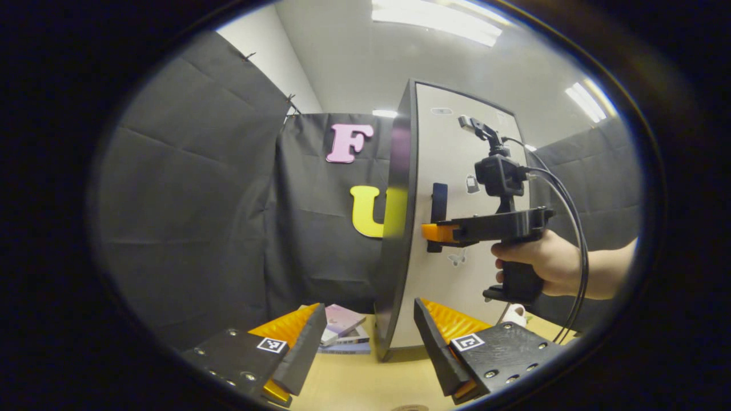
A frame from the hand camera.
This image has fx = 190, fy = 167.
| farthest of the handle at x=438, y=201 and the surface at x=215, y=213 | the surface at x=215, y=213 |
